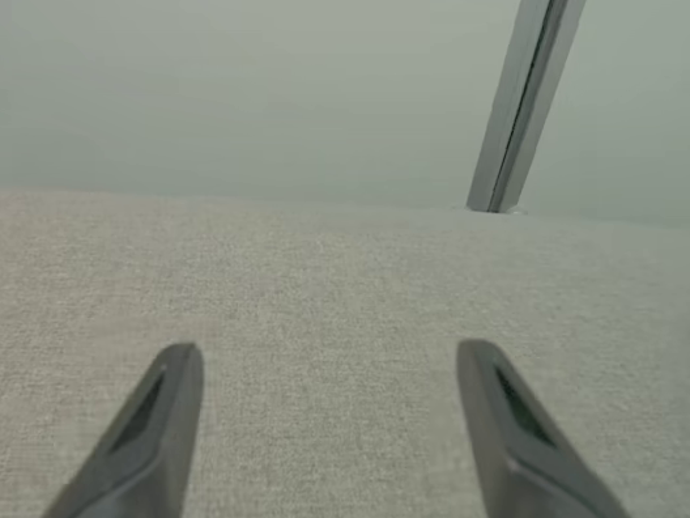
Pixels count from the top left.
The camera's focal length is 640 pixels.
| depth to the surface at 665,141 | 737 millimeters |
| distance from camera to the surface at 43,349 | 237 millimeters |
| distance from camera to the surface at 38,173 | 658 millimeters |
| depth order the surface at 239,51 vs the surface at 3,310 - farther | the surface at 239,51 |
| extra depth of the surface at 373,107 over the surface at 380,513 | 481 millimeters |
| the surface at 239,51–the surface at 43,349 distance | 451 millimeters |
